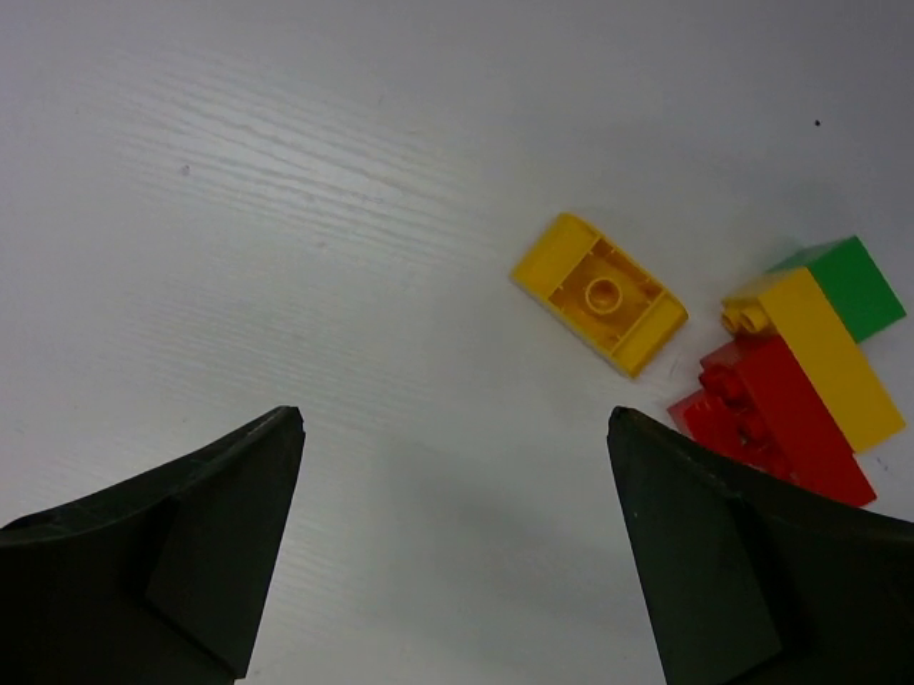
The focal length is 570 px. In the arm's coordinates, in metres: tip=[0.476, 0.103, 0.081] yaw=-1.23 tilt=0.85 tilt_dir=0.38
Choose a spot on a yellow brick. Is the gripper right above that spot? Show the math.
Yellow brick: pixel (786, 303)
Going straight down, the gripper lands at: (464, 391)
Gap right in the image: about 0.109 m
Gap up in the image: about 0.031 m
Image right, in the arm's axes = (cos(yaw), sin(yaw)) = (cos(-1.23), sin(-1.23)) = (0.334, -0.942)
Image up, in the arm's axes = (-sin(yaw), cos(yaw)) = (0.942, 0.334)
Move = gap right * image right + gap up * image up = 0.109 * (0.334, -0.942) + 0.031 * (0.942, 0.334) = (0.066, -0.092) m
Goal = tip + move = (0.476, 0.103) + (0.066, -0.092) = (0.542, 0.011) m
Length of the move = sqrt(0.066^2 + (-0.092)^2) = 0.113 m
Lined up (within 0.02 m)? 0.113 >= 0.02, so no
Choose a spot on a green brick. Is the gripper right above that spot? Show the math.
Green brick: pixel (843, 267)
Going straight down, the gripper lands at: (464, 391)
Gap right in the image: about 0.128 m
Gap up in the image: about 0.043 m
Image right, in the arm's axes = (cos(yaw), sin(yaw)) = (cos(-1.23), sin(-1.23)) = (0.334, -0.942)
Image up, in the arm's axes = (-sin(yaw), cos(yaw)) = (0.942, 0.334)
Move = gap right * image right + gap up * image up = 0.128 * (0.334, -0.942) + 0.043 * (0.942, 0.334) = (0.083, -0.106) m
Goal = tip + move = (0.476, 0.103) + (0.083, -0.106) = (0.559, -0.003) m
Length of the move = sqrt(0.083^2 + (-0.106)^2) = 0.135 m
Lined up (within 0.02 m)? 0.135 >= 0.02, so no
